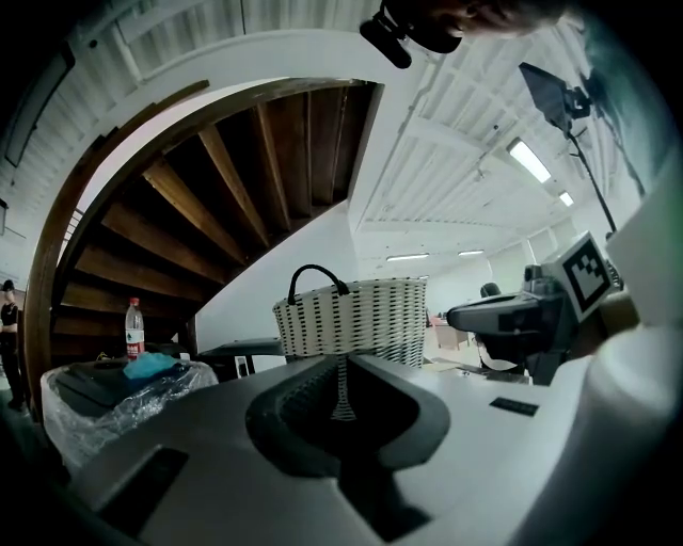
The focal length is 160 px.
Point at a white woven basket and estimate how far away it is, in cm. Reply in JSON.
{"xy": [359, 319], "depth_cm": 29.9}
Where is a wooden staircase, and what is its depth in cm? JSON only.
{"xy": [212, 203], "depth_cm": 79.0}
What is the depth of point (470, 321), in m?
0.150
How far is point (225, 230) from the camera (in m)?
1.070
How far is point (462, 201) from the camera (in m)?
2.203
